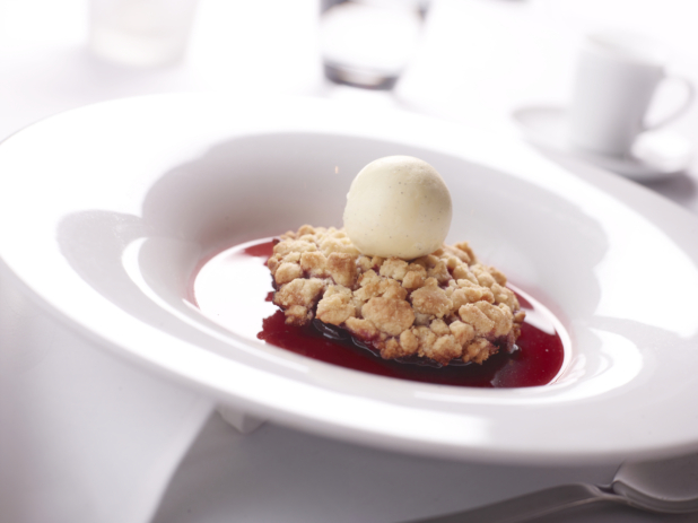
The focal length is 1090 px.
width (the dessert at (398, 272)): 70 mm
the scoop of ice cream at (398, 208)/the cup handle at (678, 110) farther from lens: The cup handle
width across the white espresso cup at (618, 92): 59 mm
